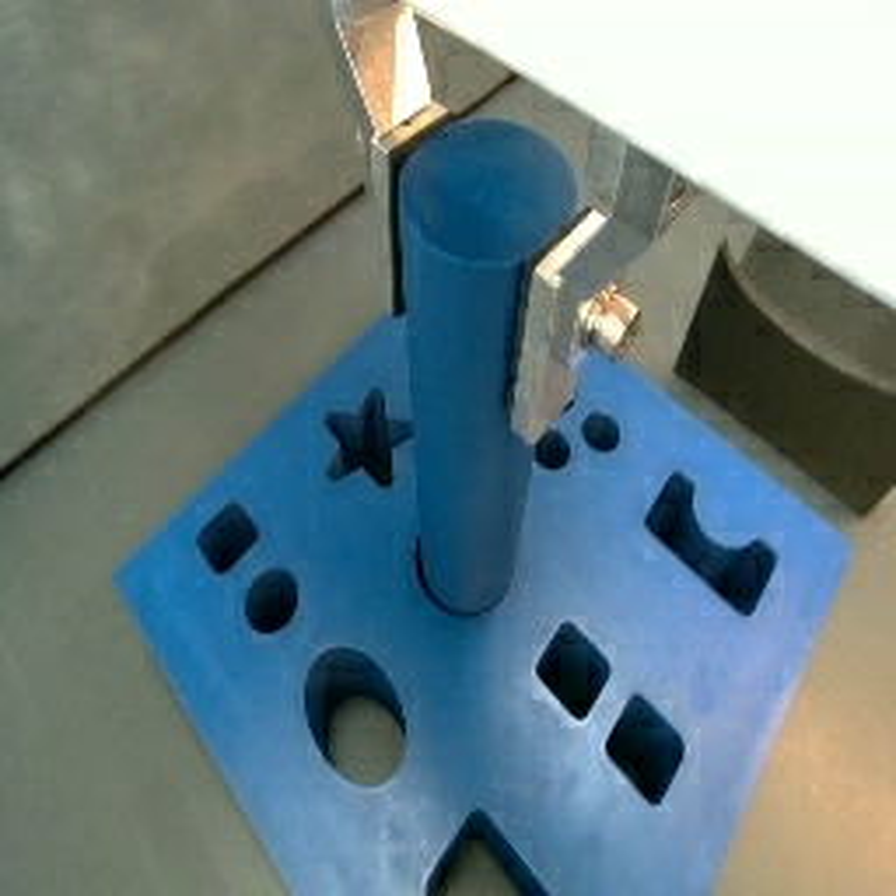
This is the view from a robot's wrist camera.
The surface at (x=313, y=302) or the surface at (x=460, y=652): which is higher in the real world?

the surface at (x=460, y=652)

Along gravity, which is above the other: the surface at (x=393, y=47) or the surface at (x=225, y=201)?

the surface at (x=393, y=47)

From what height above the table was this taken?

roughly 0.260 m

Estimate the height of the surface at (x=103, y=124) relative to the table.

roughly 0.081 m

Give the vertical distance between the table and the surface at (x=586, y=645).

roughly 0.044 m

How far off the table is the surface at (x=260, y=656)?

roughly 0.049 m

